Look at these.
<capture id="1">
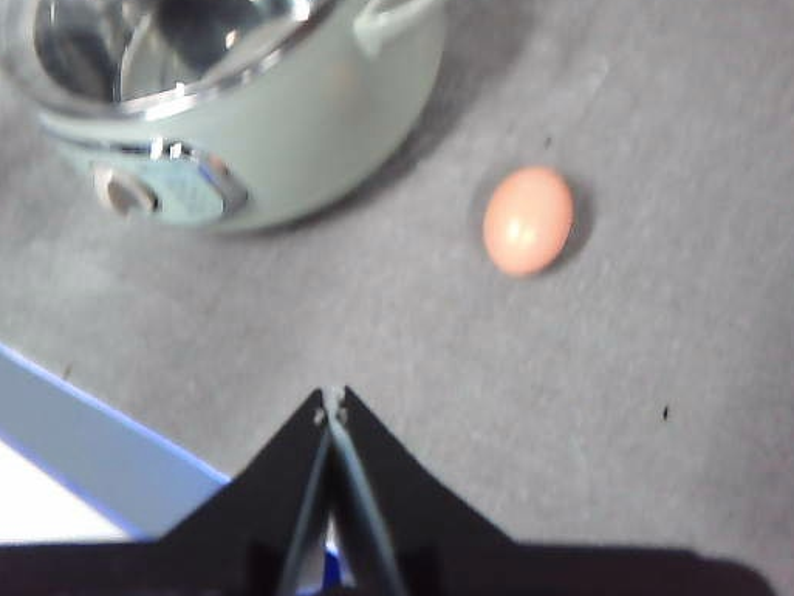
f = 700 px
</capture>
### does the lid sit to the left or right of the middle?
Left.

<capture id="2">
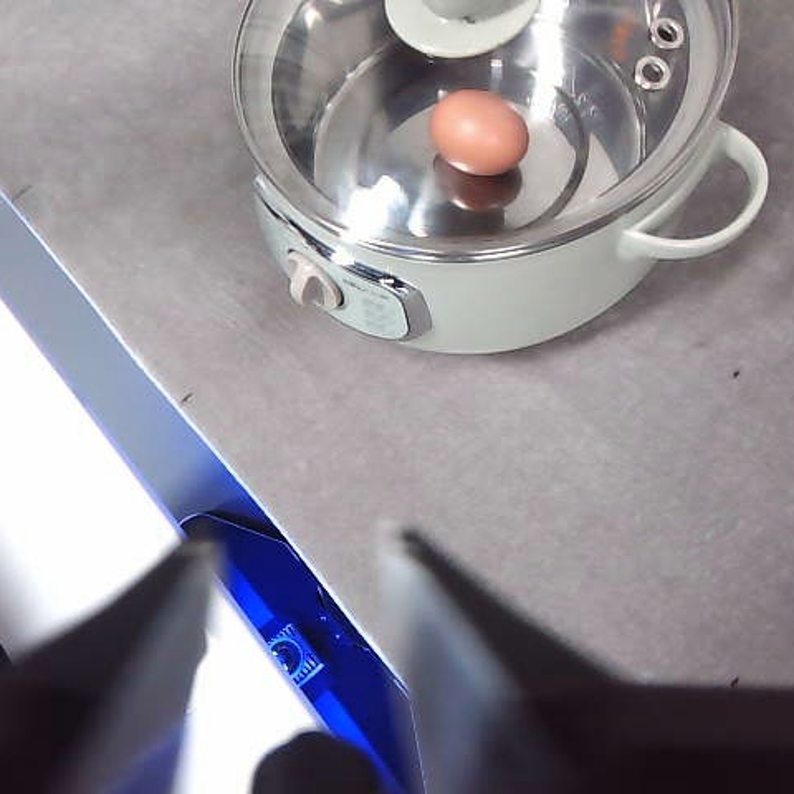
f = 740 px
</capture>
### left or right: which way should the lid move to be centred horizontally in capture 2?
Left.

